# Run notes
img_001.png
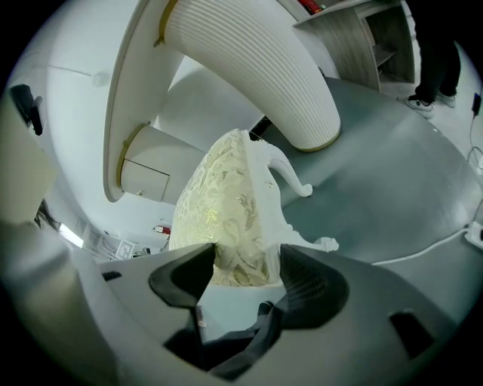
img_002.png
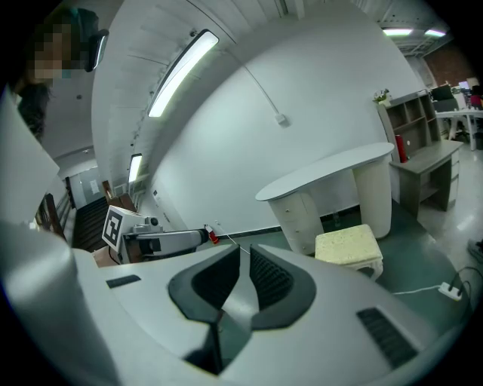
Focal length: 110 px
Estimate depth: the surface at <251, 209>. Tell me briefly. 167.1 centimeters from the camera.
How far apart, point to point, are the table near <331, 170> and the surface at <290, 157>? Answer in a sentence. My estimate is 58.6 centimeters.
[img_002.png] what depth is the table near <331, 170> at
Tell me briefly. Around 64.9 centimeters.
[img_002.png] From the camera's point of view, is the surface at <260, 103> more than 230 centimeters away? no
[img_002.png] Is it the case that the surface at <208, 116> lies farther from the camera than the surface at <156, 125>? no
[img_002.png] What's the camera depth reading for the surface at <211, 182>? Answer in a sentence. The depth is 184.5 centimeters.
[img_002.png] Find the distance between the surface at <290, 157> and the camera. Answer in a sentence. I'd estimate 118.0 centimeters.
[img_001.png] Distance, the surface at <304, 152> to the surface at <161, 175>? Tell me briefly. Roughly 72.1 centimeters in a straight line.
